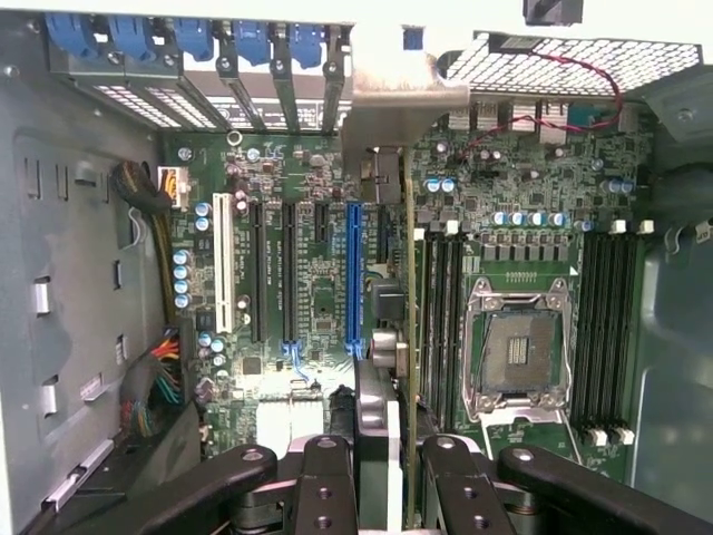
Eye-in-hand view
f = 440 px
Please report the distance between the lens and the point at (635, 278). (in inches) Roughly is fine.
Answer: 12 in
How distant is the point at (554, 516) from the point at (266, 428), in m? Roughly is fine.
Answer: 0.23 m
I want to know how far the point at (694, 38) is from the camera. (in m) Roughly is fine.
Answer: 0.14 m
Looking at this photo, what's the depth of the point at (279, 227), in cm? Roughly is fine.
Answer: 28 cm
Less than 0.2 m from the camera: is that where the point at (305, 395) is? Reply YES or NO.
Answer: NO
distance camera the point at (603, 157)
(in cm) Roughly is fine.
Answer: 30 cm
